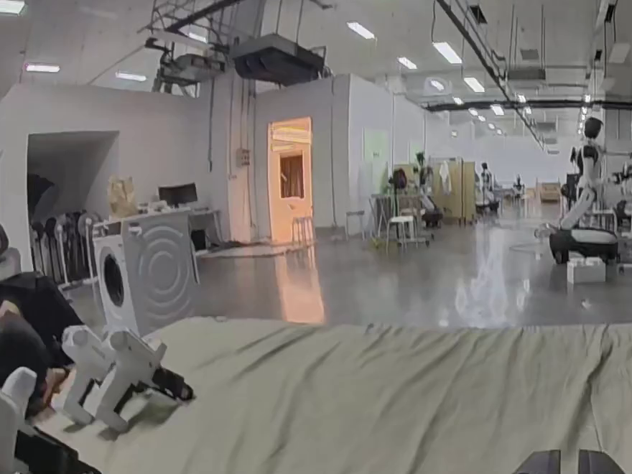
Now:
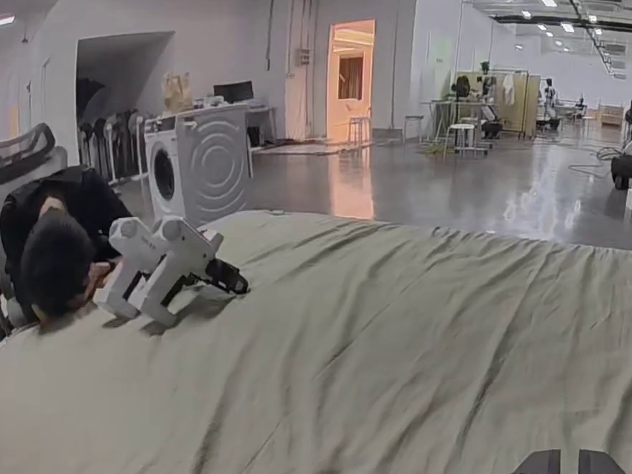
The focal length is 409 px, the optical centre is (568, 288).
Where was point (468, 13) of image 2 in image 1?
[400, 104]
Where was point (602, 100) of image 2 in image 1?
[539, 178]
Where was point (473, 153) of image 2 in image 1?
[415, 244]
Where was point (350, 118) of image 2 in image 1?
[293, 217]
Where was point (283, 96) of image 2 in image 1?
[226, 198]
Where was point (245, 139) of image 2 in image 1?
[189, 244]
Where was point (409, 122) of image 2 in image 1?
[351, 218]
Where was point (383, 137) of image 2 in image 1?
[326, 235]
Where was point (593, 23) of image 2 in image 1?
[522, 103]
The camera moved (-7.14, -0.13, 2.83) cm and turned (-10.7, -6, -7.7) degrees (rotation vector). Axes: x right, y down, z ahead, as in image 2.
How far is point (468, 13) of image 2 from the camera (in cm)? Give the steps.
Same point in image 1: (400, 104)
Lens distortion: too large to triangulate
Depth by eye ~ 614.4 cm
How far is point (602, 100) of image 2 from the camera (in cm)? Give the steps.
Same point in image 1: (539, 178)
Lens distortion: too large to triangulate
Depth by eye ~ 624.1 cm
